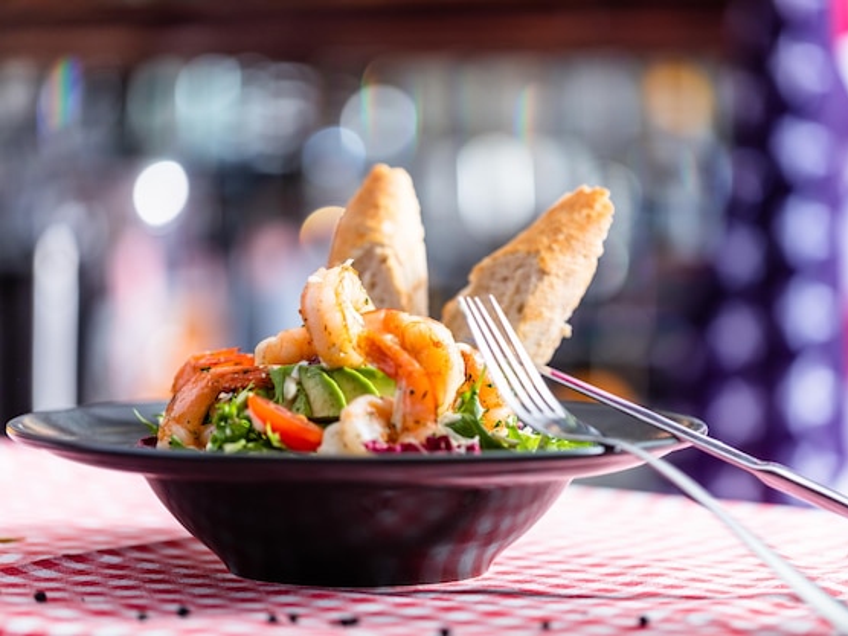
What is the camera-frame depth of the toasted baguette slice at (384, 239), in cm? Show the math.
Edges: (377, 163), (381, 307)
Actual span across the view ≈ 6.6 cm
Span in the image = √((381 − 377)² + (307 − 163)²) = 144 px
Focal length ≈ 2430 px
Depth = focal length × actual span ÷ span in the image = 2430 × 6.6 ÷ 144 = 111.4 cm
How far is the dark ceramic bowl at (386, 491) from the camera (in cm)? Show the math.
Edges: (13, 438), (681, 443)
Actual span across the view ≈ 24.6 cm
Span in the image = √((681 − 13)² + (443 − 438)²) = 668 px
Depth = focal length × actual span ÷ span in the image = 2430 × 24.6 ÷ 668 = 89.5 cm
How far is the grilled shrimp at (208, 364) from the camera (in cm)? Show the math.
Edges: (171, 385), (253, 356)
Actual span across the view ≈ 3.6 cm
Span in the image = √((253 − 171)² + (385 − 356)²) = 87 px
Depth = focal length × actual span ÷ span in the image = 2430 × 3.6 ÷ 87 = 100.6 cm
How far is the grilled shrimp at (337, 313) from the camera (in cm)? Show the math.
Edges: (348, 259), (348, 367)
Actual span across the view ≈ 4.1 cm
Span in the image = 367 − 259 = 108 px
Depth = focal length × actual span ÷ span in the image = 2430 × 4.1 ÷ 108 = 92.2 cm
